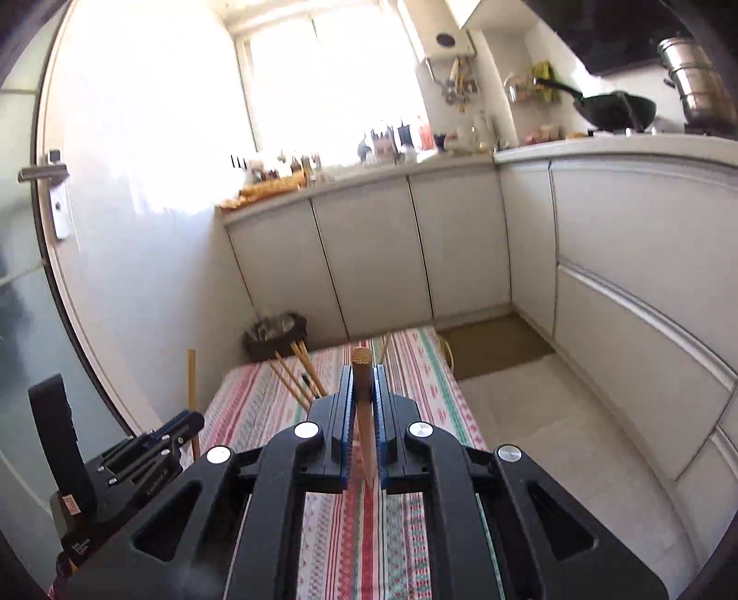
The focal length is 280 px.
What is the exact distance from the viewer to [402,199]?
106.8 cm

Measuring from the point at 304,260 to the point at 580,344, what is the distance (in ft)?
3.573

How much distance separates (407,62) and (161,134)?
145.5cm

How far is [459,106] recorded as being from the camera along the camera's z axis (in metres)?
1.324

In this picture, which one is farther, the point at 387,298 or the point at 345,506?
the point at 387,298

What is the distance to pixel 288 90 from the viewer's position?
4.660ft

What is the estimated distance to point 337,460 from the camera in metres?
0.065

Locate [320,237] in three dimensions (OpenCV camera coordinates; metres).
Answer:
(-0.176, -0.277, 1.129)

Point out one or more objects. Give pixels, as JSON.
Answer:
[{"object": "chopstick", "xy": [361, 369]}]

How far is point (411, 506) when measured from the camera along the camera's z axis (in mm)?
324

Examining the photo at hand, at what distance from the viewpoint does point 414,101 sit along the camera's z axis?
141.6 centimetres

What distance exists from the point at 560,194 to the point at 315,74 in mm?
1643

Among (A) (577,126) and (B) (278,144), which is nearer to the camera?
(A) (577,126)

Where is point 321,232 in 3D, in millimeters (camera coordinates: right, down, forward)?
(-172, -296, 1120)

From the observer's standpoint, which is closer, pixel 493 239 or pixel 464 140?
pixel 493 239

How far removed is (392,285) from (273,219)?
57.4cm

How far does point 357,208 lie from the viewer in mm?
1085

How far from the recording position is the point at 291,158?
1506 mm
